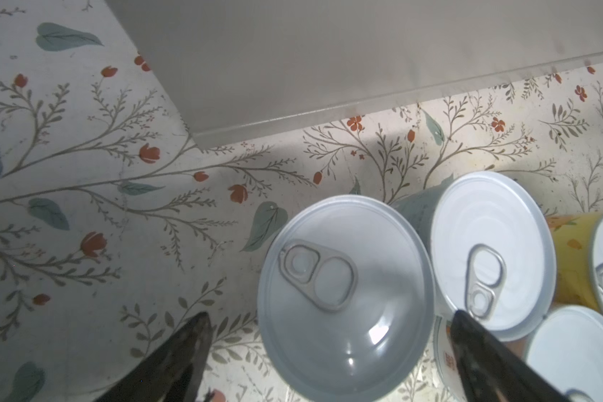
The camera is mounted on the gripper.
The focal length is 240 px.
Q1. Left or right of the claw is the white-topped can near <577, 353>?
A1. right

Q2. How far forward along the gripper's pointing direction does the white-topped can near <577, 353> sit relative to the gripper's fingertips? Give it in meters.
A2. 0.01 meters

